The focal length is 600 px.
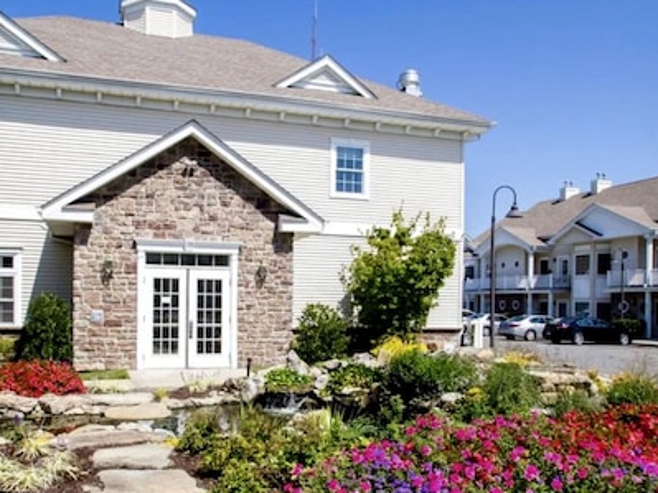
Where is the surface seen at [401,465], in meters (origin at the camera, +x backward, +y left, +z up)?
(-5.27, -0.62, -1.92)

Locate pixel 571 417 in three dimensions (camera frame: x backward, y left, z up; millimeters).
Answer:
(-7618, -2958, -2112)

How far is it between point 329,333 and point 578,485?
1073 cm

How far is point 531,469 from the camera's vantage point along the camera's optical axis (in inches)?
202

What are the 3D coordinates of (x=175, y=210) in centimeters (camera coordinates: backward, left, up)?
(-1375, 361, 85)

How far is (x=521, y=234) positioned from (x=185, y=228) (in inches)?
1514

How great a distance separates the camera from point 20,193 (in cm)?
1530

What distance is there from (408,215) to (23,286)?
11566 millimetres

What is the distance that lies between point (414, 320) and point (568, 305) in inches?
1224

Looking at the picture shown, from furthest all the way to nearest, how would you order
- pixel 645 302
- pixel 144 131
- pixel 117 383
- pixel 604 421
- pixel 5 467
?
pixel 645 302
pixel 144 131
pixel 117 383
pixel 604 421
pixel 5 467

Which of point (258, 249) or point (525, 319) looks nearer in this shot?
point (258, 249)

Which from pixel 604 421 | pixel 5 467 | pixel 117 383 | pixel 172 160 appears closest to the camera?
pixel 5 467

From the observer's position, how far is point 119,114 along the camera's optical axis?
1637cm

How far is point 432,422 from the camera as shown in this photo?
682cm

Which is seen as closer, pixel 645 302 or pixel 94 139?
pixel 94 139

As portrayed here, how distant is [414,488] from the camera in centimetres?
504

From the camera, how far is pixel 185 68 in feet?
59.9

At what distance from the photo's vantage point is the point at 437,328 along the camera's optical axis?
1974cm

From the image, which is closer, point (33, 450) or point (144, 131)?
point (33, 450)

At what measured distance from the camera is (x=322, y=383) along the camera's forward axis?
37.8ft

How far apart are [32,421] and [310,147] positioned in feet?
38.8

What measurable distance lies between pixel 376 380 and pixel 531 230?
4079 cm

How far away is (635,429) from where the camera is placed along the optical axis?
286 inches
